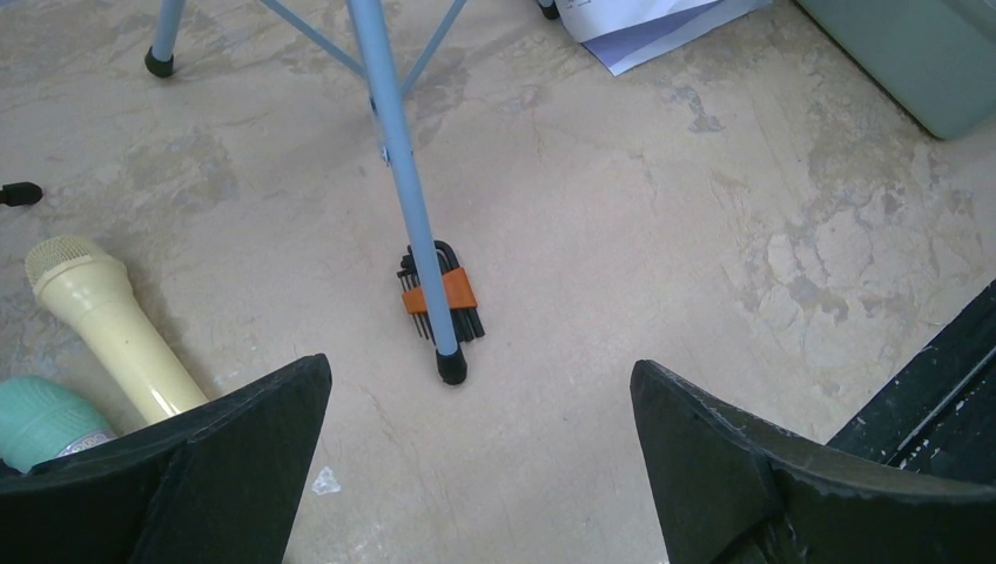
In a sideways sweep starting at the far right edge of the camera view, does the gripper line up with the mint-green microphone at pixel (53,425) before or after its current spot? after
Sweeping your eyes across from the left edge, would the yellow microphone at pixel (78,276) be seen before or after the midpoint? before
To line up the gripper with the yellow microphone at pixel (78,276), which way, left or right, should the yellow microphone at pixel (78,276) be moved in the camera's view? right
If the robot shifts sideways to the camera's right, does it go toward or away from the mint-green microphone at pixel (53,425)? away from
